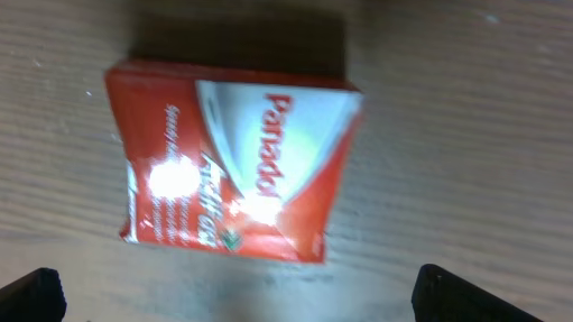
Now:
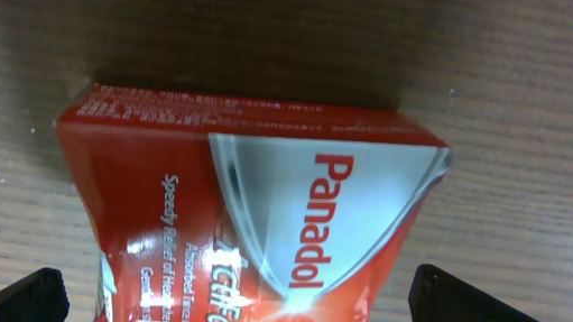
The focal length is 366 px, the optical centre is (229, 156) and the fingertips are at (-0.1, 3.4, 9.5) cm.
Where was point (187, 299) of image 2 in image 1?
[185, 200]
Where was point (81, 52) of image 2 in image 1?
[123, 37]
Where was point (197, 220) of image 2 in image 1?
[189, 139]
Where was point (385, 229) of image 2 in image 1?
[321, 153]
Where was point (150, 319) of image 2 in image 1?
[160, 216]
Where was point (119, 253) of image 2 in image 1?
[139, 159]
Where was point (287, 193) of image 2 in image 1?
[247, 121]
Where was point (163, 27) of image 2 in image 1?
[177, 20]
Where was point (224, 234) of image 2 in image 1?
[207, 150]
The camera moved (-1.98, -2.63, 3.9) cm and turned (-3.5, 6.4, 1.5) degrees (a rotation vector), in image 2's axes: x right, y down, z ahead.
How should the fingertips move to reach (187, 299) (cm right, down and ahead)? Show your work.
Same point in image 1: (185, 200)
Lens distortion: small
With the camera's turn undone = (185, 200) rotated by (3.5, -6.4, -1.5) degrees = (144, 180)
Disparity in y = 180 - 299 = -119 px
Pixels from centre = 180 - 156 = 24 px
Depth = (focal length * move down - pixels from centre * move ahead) / disparity = (366 * (-2.63) - 24 * 3.9) / (-119) = (-962.58 - 93.6) / (-119) = -1056.18 / (-119) = 8.9 cm
Right of the camera = (x - centre x) * depth / focal length = (187 - 229) * 8.9 / 366 = -1.0 cm
Down from the camera = (y - centre y) * depth / focal length = (299 - 156) * 8.9 / 366 = 3.5 cm
Offset = (right, down, depth) - fingertips = (-1.0, 3.5, 8.9) - (-0.1, 3.4, 9.5) = (-0.9, 0.1, -0.6) cm
Between the fingers? yes
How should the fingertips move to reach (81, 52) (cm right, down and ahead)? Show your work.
Same point in image 1: (123, 37)
Lens distortion: small
With the camera's turn undone = (123, 37) rotated by (3.5, -6.4, -1.5) degrees = (70, 10)
Disparity in y = 10 - 52 = -42 px
Pixels from centre = 10 - 156 = -146 px
Depth = (focal length * move down - pixels from centre * move ahead) / disparity = (366 * (-2.63) - (-146) * 3.9) / (-42) = (-962.58 - (-569.4)) / (-42) = -393.18 / (-42) = 9.4 cm
Right of the camera = (x - centre x) * depth / focal length = (81 - 229) * 9.4 / 366 = -3.8 cm
Down from the camera = (y - centre y) * depth / focal length = (52 - 156) * 9.4 / 366 = -2.7 cm
Offset = (right, down, depth) - fingertips = (-3.8, -2.7, 9.4) - (-0.1, 3.4, 9.5) = (-3.7, -6.1, -0.1) cm
Between the fingers? no
